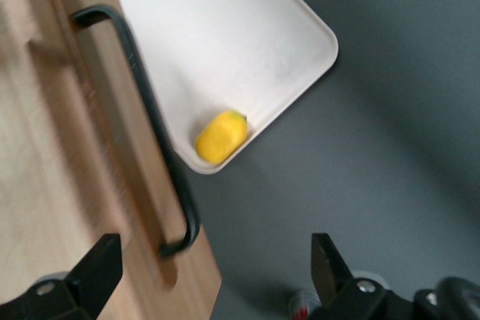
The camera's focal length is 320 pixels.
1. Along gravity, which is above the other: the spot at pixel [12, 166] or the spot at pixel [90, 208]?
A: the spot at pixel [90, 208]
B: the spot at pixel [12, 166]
A
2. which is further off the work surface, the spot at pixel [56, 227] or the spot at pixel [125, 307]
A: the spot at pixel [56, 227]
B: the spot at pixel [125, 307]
B
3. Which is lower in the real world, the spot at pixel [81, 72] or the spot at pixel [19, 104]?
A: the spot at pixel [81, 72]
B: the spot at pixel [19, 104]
B
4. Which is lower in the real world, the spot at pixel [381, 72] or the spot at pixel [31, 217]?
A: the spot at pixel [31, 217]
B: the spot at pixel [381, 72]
B
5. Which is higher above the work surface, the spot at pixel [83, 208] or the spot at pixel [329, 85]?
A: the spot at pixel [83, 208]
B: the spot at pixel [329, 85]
A
